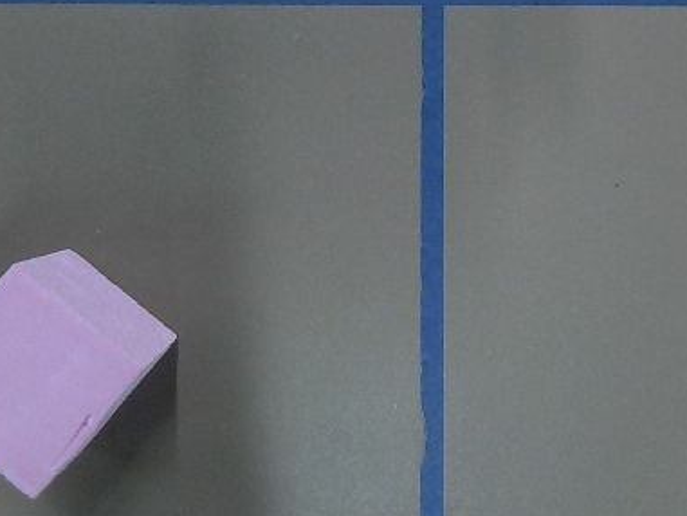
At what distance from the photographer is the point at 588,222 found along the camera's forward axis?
0.359 m

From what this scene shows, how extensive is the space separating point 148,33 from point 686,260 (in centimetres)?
25.3

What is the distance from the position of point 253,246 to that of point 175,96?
0.072 meters

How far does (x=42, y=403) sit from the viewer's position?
0.305 m

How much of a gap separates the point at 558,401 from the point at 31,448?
0.700ft

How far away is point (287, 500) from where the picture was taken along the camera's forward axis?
1.224 feet

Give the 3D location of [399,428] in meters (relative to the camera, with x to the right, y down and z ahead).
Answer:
(0.025, 0.074, 0.369)

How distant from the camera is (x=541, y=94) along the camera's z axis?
13.91 inches

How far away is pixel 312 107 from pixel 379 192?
47mm

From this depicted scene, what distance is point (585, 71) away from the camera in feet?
1.155

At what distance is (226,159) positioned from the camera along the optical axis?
358mm

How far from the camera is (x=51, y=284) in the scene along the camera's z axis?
1.014ft

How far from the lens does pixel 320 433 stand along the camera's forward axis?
1.214 ft

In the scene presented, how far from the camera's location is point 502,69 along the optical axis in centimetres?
35.2

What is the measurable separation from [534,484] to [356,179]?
0.509 ft

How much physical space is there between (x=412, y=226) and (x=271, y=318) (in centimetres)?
7.3

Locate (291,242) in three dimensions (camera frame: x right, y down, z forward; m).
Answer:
(-0.022, -0.007, 0.361)

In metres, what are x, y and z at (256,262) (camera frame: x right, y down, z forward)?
(-0.037, 0.002, 0.362)
